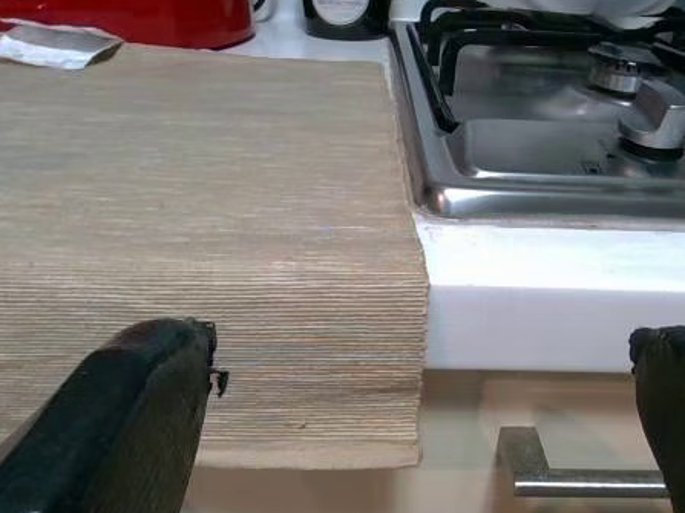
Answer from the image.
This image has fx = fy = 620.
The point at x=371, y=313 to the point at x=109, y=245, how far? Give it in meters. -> 0.093 m.
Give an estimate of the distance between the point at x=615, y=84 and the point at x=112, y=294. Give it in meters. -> 0.322 m.
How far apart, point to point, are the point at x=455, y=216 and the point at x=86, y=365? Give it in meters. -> 0.185 m.
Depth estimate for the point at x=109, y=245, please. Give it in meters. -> 0.215 m.
